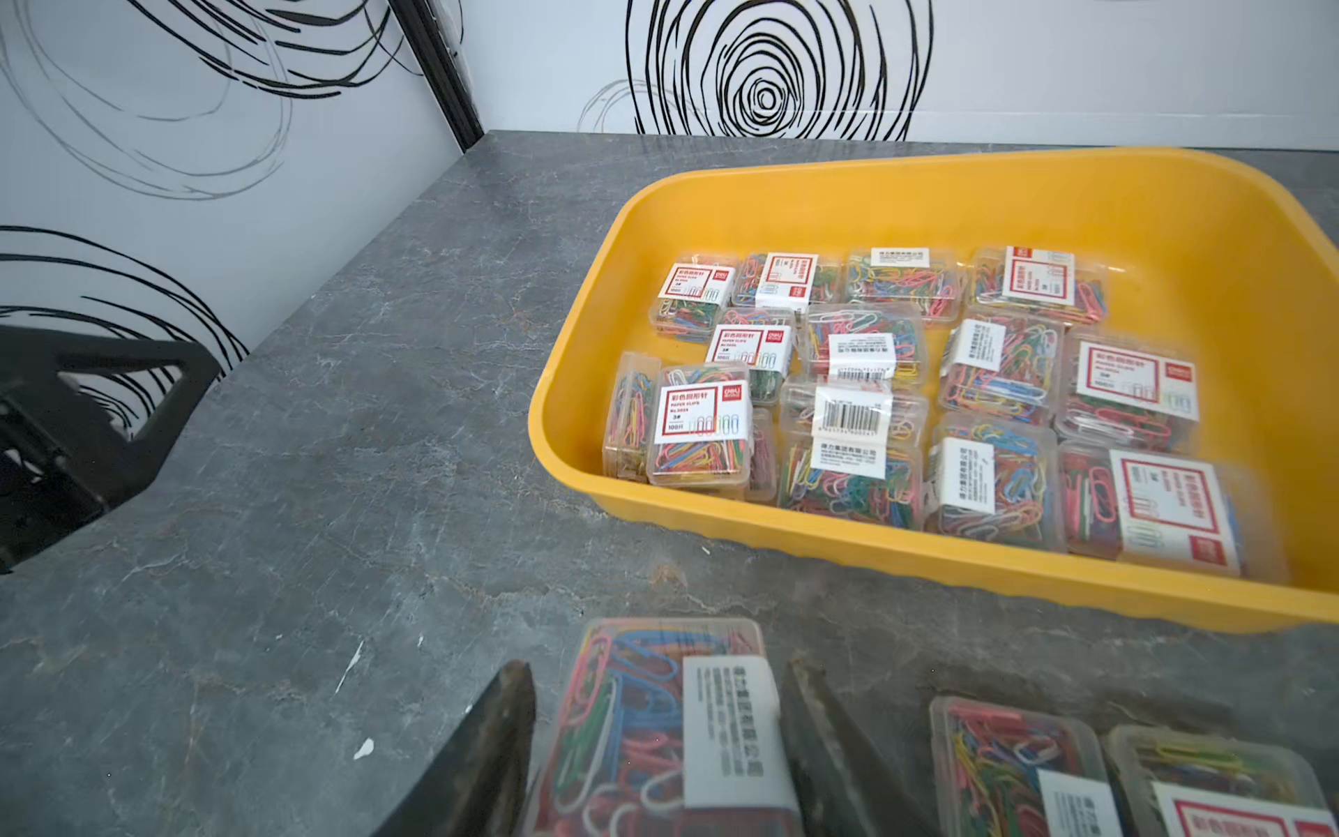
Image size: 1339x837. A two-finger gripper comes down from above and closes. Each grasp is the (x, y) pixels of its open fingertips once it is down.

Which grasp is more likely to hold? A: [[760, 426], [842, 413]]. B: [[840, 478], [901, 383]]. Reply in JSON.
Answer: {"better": "B", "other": "finger_hits_object"}

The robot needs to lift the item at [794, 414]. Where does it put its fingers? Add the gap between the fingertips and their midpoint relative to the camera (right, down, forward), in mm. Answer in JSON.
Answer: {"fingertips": [[769, 402], [937, 445]], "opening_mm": 85, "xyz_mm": [102, 3, 249]}

